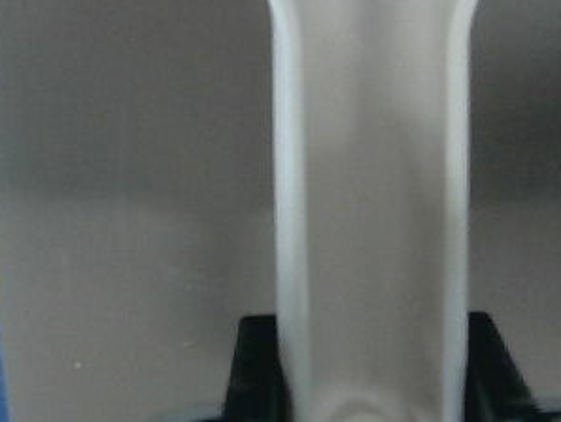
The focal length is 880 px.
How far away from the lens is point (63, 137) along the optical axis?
0.687ft

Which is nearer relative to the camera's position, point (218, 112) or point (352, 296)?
point (352, 296)

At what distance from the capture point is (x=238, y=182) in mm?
213

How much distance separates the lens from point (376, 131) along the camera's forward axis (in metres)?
0.149

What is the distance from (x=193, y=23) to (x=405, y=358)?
93 mm

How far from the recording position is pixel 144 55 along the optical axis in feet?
0.666

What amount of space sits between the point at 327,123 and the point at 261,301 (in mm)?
85

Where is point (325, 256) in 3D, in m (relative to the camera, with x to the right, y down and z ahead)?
(0.008, 0.008, 0.150)

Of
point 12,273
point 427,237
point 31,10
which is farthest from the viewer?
point 12,273

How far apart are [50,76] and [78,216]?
0.114 ft

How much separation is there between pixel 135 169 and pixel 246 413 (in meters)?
0.101

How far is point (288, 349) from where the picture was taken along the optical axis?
0.145 metres

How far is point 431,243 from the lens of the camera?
147 mm

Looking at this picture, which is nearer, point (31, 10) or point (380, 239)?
point (380, 239)

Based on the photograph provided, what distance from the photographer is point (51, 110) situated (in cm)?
20.7

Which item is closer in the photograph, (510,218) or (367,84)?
(367,84)

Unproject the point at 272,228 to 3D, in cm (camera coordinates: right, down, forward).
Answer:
(-0.2, 0.4, 21.7)

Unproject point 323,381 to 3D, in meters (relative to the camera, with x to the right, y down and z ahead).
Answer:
(0.007, 0.028, 0.151)

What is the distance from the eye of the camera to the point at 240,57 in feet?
0.667

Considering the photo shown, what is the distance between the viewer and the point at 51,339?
0.227 m

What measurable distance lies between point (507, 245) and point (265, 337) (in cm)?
9.6

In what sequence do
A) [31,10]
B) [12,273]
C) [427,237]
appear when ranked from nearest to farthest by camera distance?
[427,237], [31,10], [12,273]

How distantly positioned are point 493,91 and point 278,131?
0.264 ft
